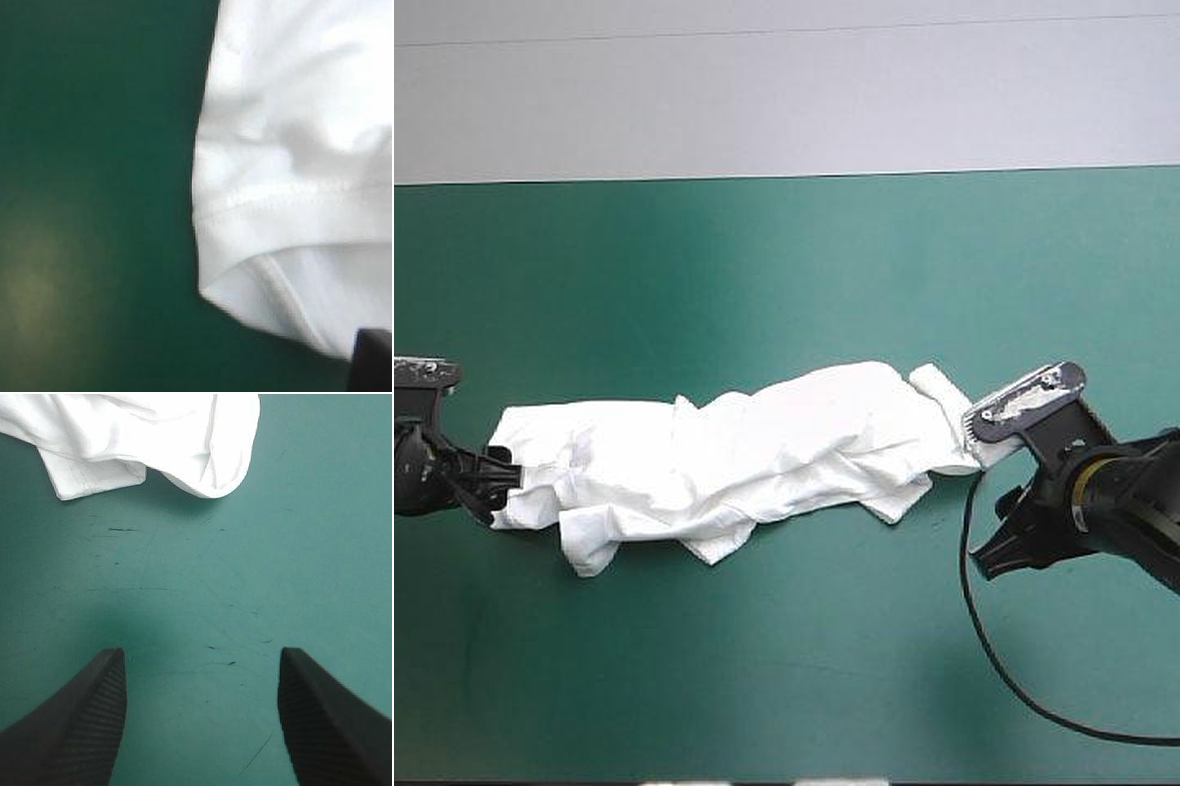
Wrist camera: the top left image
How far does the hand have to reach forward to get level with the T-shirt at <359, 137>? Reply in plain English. Counting only the direction the gripper points, the T-shirt at <359, 137> is ahead of the jaw tips by 0.107 meters.
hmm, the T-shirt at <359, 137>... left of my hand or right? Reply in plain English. In this image, the T-shirt at <359, 137> sits on the gripper's right.
